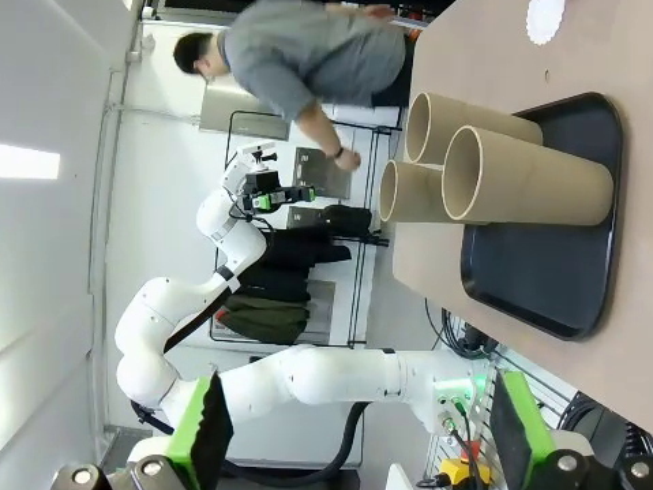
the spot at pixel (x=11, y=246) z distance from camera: 243 cm
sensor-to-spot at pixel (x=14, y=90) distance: 223 cm
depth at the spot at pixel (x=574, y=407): 62 cm
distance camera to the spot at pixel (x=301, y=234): 415 cm
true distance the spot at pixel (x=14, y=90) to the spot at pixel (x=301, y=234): 255 cm
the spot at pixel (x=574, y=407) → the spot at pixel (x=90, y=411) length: 425 cm
